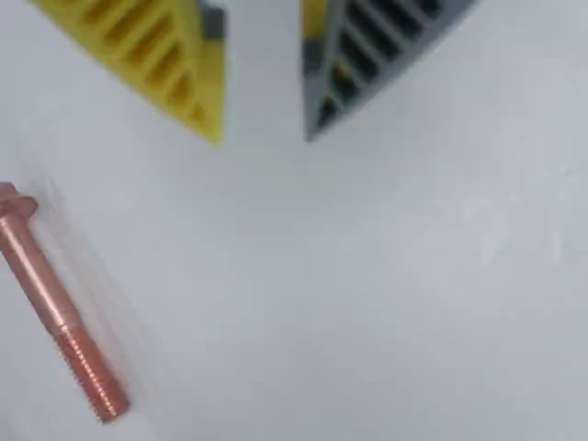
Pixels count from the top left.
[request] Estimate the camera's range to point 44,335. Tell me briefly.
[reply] 16.4 cm from the camera.
